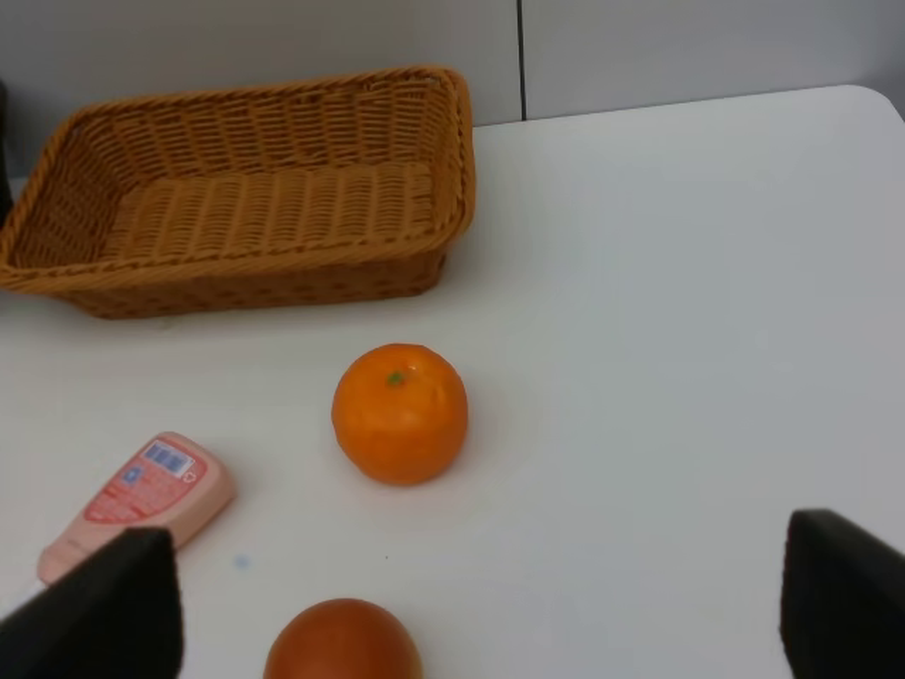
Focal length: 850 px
To get the tool pointing straight at the red-orange fruit, which way do I go and by how much in millimetres? Number only. Positive means right and up. [-44, -157]
sideways move needed to align with the pink tube in millimetres? Number only. Positive means right. -159
Is the tan basket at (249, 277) beyond where the jaws end up after a 900 mm advance along their pointing direction? Answer yes or no. No
Right or left: which way to slide the gripper toward the tan basket? left
Would moving the gripper 100 mm in its pointing direction leave it still before the pink tube? Answer yes or no. Yes
How far away does the red-orange fruit sit from the point where this was shot in millimetres? Number only. 326
